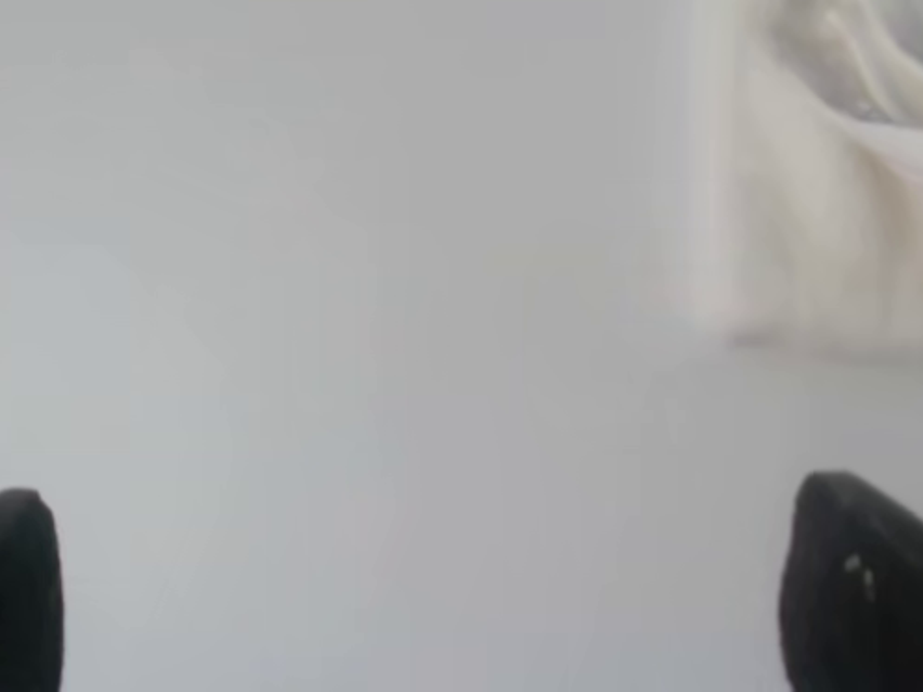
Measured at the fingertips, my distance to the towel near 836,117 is 31.1 cm.
